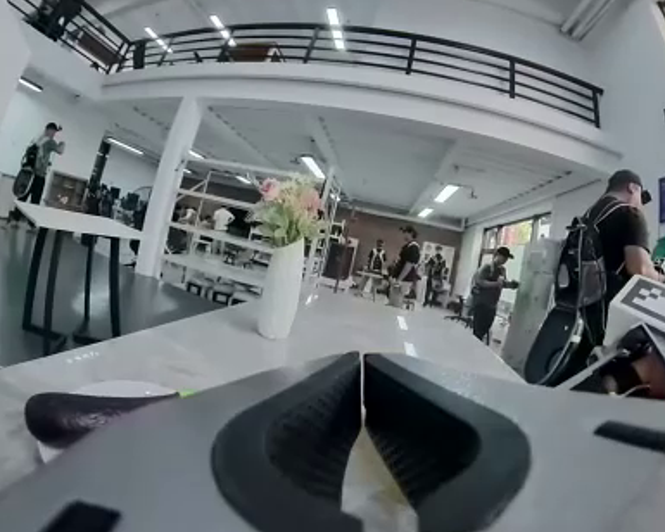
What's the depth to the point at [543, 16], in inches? roughly 78.1 in
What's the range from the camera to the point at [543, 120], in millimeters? roughly 1909 mm
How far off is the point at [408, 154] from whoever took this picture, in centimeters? roughly 372.3 cm
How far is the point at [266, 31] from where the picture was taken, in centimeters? roughly 280.9 cm
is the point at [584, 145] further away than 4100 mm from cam no
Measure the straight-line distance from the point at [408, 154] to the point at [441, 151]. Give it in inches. roughly 21.9 in
